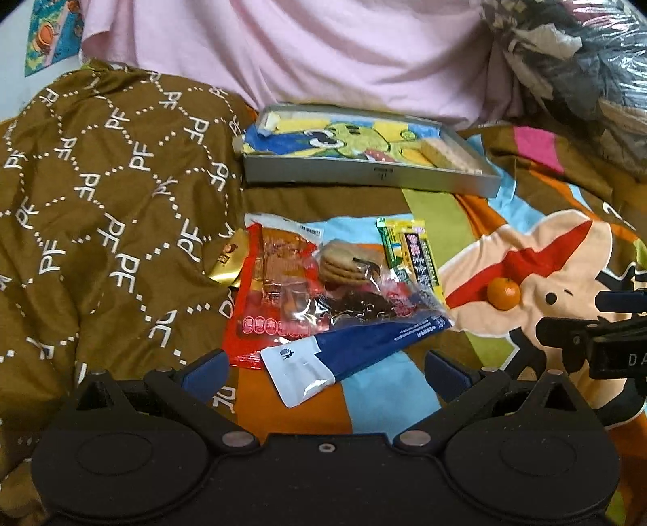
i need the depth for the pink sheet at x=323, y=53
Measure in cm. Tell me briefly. I'd say 44.0 cm.
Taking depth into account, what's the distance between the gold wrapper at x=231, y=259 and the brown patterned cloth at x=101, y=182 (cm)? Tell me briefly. Approximately 16.9 cm.
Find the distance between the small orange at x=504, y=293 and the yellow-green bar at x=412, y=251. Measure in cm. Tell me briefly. roughly 10.7 cm
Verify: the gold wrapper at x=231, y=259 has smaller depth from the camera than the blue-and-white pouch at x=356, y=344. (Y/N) N
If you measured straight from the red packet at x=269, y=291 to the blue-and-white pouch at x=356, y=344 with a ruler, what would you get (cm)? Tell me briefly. Estimated: 7.8 cm.
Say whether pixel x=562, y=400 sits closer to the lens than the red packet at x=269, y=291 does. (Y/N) Y
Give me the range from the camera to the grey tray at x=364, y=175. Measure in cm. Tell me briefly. It's about 34.8 cm away.
